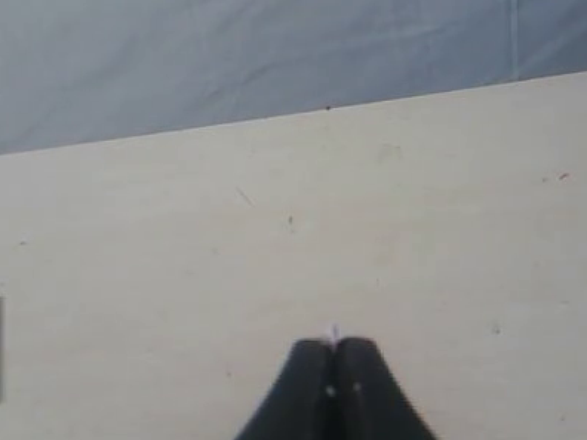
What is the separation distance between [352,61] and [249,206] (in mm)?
347

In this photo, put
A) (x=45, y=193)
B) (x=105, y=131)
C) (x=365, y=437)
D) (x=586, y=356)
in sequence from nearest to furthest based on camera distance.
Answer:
1. (x=365, y=437)
2. (x=586, y=356)
3. (x=45, y=193)
4. (x=105, y=131)

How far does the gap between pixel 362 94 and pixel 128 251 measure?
0.42 meters

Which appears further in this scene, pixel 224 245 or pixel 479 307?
pixel 224 245

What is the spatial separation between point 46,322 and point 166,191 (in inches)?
6.43

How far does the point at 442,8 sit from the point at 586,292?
19.01 inches

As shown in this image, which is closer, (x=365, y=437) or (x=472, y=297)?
(x=365, y=437)

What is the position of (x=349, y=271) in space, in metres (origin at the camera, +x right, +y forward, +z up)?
(0.036, 0.473, -0.034)

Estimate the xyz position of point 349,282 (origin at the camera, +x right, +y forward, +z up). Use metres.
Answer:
(0.035, 0.464, -0.040)

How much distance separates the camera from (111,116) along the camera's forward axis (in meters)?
0.91

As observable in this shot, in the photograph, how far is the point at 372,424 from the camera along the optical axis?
88 mm

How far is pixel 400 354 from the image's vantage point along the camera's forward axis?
401 mm

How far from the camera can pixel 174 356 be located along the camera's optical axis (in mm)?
438

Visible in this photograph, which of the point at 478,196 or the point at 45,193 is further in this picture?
the point at 45,193

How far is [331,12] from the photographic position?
32.42 inches

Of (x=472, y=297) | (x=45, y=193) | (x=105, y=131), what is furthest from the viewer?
(x=105, y=131)

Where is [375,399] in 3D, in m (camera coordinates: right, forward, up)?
(0.011, 0.095, -0.023)

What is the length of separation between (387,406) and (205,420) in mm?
315

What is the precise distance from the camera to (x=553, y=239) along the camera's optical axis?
1.513 ft

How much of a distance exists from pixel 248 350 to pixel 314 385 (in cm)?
33.7

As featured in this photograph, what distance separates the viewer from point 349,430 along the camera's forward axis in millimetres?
90

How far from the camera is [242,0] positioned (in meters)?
0.83

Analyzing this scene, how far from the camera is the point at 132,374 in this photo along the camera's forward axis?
43.3 centimetres
